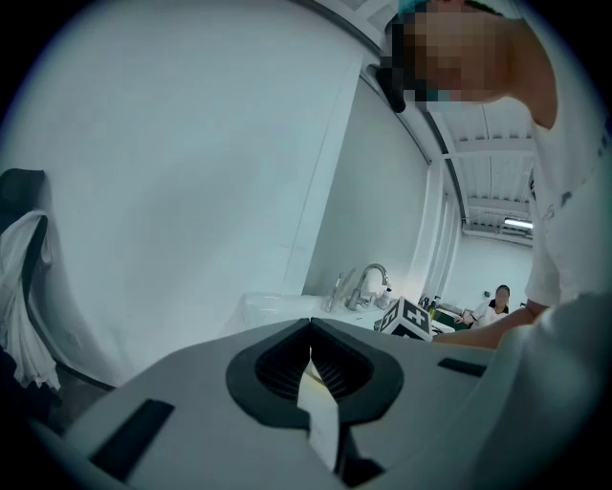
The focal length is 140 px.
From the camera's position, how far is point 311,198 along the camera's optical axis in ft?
1.771

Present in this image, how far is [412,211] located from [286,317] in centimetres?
159.4

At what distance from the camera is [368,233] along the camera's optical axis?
0.990 metres

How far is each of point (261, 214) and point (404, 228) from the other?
1364 millimetres

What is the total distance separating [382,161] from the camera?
973 mm

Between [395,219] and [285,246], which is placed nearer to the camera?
[285,246]

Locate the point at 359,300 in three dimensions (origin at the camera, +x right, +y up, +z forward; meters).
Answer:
(0.250, -0.265, 0.648)

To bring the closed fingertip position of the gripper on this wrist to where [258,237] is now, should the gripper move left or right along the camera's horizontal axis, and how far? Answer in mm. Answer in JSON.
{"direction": "left", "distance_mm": 170}

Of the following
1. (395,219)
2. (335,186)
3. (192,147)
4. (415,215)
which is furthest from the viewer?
(415,215)

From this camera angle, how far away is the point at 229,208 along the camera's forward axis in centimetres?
41.2

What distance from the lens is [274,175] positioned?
0.461 metres

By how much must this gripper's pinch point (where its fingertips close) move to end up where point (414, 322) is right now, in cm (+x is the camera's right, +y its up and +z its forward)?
(15.5, -6.3, 6.4)

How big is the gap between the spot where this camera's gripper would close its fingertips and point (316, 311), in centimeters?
50.9

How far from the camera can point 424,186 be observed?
56.57 inches

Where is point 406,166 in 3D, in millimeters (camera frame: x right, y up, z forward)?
(1001, 804, 1170)

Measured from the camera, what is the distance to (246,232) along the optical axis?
0.448 m

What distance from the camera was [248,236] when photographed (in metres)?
0.453

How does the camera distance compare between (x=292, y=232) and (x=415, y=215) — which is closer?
(x=292, y=232)

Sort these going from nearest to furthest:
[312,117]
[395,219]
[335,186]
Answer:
[312,117] → [335,186] → [395,219]

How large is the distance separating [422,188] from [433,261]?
1300 mm

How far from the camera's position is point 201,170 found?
0.350 meters

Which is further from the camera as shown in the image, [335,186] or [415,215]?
[415,215]

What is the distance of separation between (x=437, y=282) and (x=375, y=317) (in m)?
2.201

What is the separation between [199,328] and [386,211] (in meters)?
1.360

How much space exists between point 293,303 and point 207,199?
0.472 metres

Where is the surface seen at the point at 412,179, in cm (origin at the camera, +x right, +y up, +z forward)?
(112.2, 70.9, 125.5)

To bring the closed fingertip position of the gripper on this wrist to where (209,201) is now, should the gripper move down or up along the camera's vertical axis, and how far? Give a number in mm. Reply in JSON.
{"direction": "up", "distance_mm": 189}
